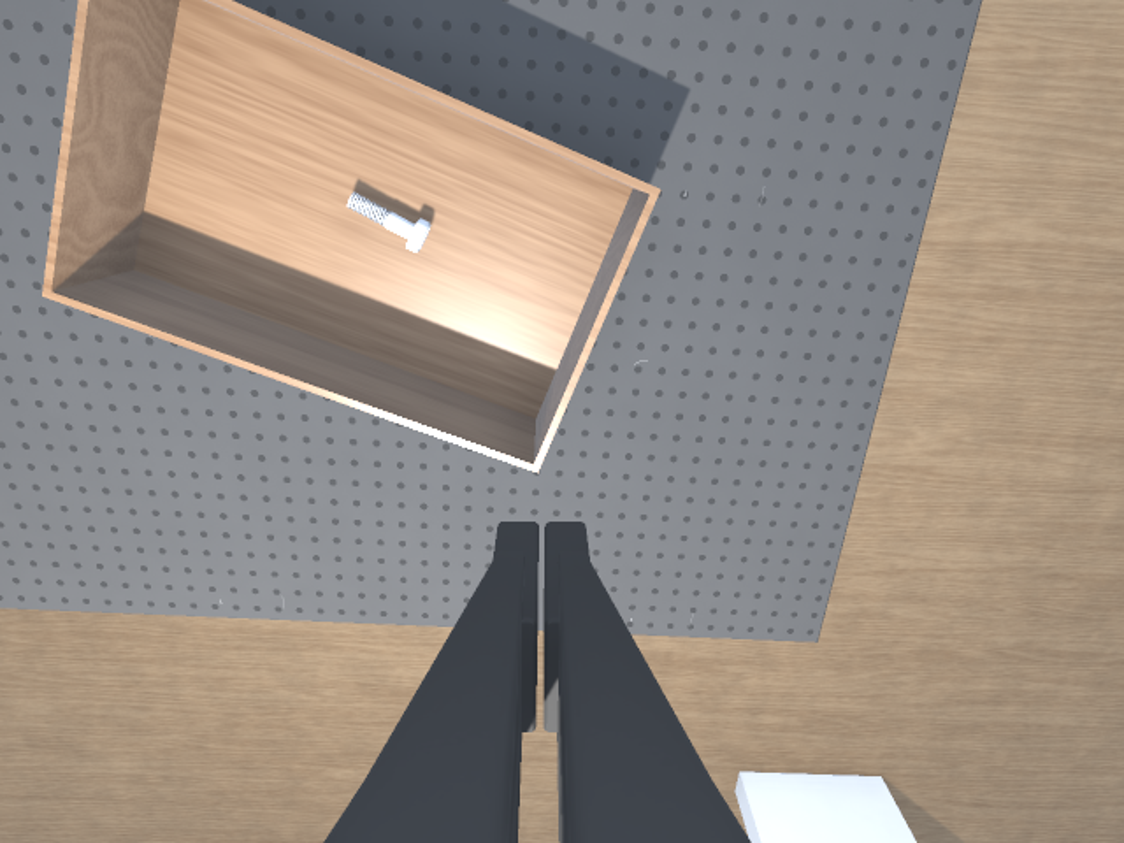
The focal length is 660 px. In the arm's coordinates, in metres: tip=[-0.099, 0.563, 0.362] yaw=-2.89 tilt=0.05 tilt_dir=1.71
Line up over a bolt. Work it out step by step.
Bolt: at (392, 222)
Where the gripper would land: (547, 286)
Error right in the picture ≈ -0.089 m
Error up in the picture ≈ 0.037 m
Picture right, in the arm's axes = (cos(yaw), sin(yaw)) = (cos(-2.89), sin(-2.89)) = (-0.969, -0.249)
Picture up, in the arm's axes = (-sin(yaw), cos(yaw)) = (0.249, -0.969)
Move = error right × picture right + error up × picture up = -0.089 × (-0.969, -0.249) + 0.037 × (0.249, -0.969) = (0.095, -0.014) m
Goal = tip + move = (-0.099, 0.563) + (0.095, -0.014) = (-0.004, 0.549) m
Distance to move = √(0.095² + (-0.014)²) = 0.096 m
Lined up before the move (within 0.02 m)? 0.096 ≥ 0.02, so no
